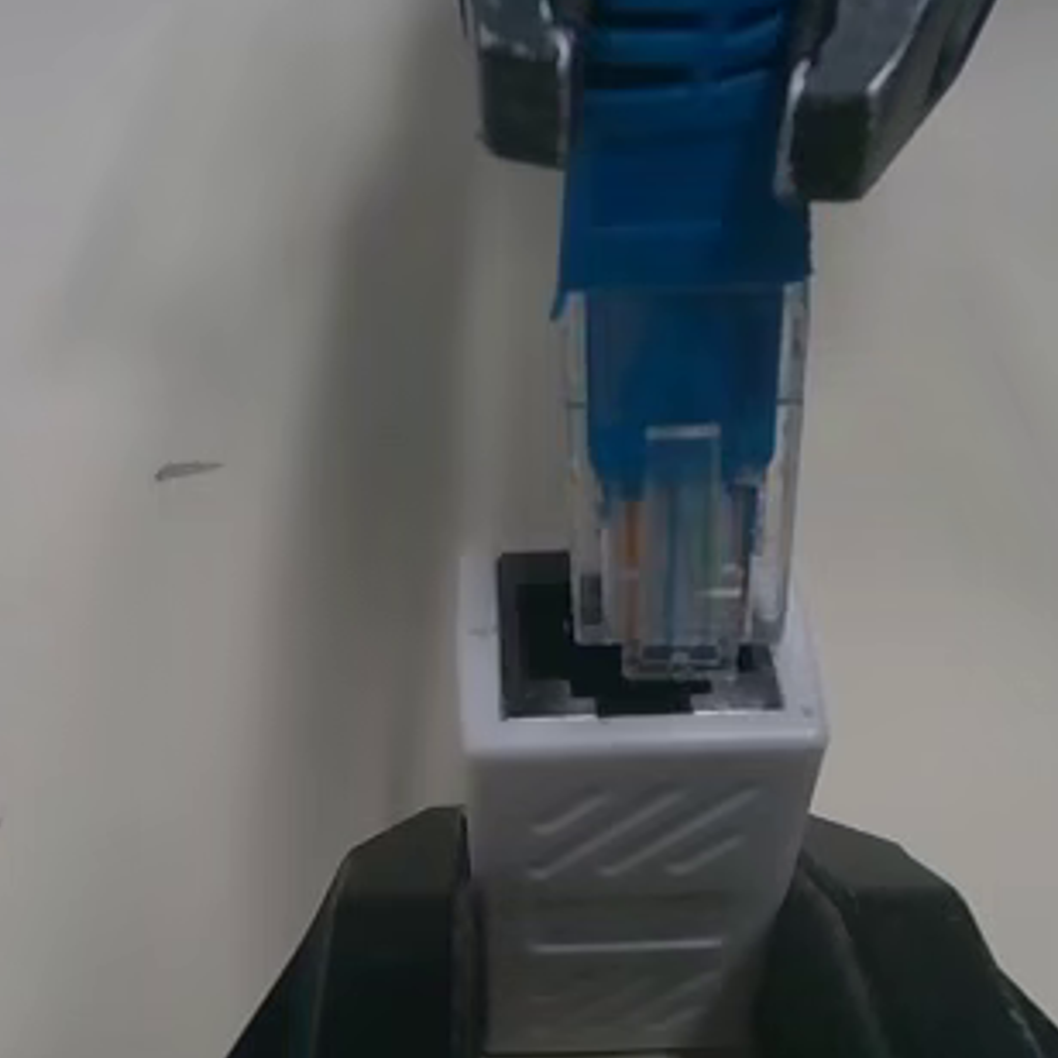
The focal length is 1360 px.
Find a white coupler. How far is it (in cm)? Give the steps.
Position in the image: (640, 819)
Edge pixels: (469, 808), (812, 790)
Size in pixels = sqrt((812 - 469)^2 + (808 - 790)^2) = 343 px
Actual size ≈ 1.9 cm
Depth = focal length * actual size / size in pixels = 1360 * 1.9 / 343 = 7.5 cm
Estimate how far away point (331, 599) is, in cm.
12.9
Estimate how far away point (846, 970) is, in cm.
7.4
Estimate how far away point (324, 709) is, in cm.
12.0
